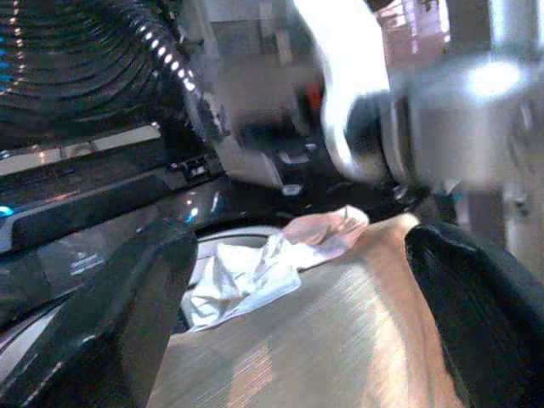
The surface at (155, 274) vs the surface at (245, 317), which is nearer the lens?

the surface at (155, 274)

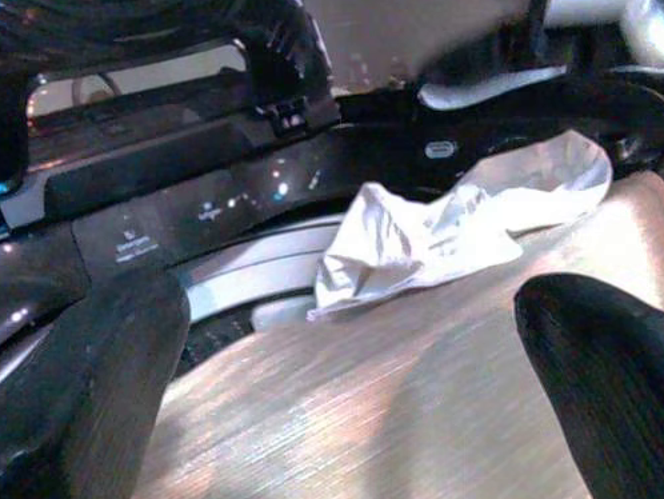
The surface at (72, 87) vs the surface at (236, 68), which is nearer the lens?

the surface at (72, 87)

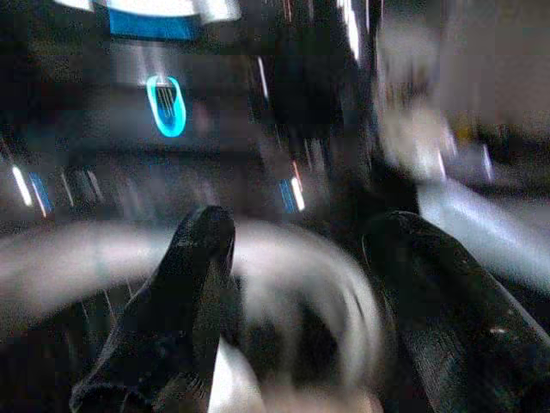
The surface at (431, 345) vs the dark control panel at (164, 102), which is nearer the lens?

the surface at (431, 345)

